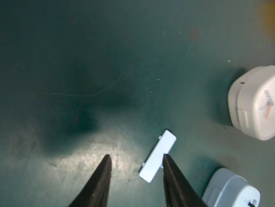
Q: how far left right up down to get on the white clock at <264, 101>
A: 16 cm to the right, 1 cm up
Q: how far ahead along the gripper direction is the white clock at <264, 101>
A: ~7 cm
